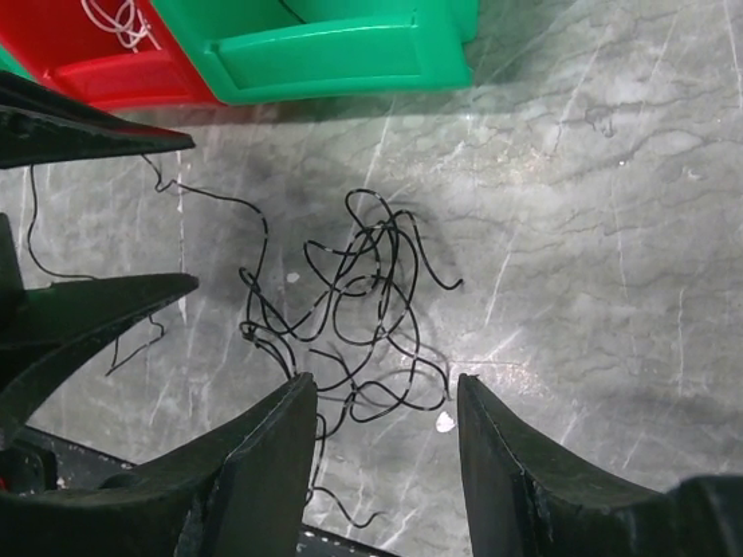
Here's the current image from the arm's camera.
> I need to know which of the green bin at (258,50) and the red bin at (77,59) is closer to the gripper fingertips.
The green bin is nearest.
